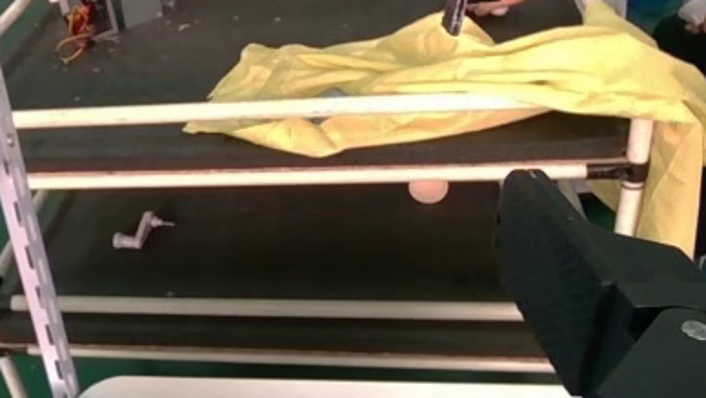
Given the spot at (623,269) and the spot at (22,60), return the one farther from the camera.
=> I think the spot at (22,60).
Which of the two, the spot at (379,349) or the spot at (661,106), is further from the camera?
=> The spot at (379,349) is the more distant one.
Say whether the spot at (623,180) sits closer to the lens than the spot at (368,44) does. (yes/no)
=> yes
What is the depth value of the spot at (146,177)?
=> Looks like 116.0 cm.
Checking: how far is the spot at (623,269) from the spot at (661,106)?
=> Approximately 98.1 cm.
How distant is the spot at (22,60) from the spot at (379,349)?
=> Just about 84.2 cm.
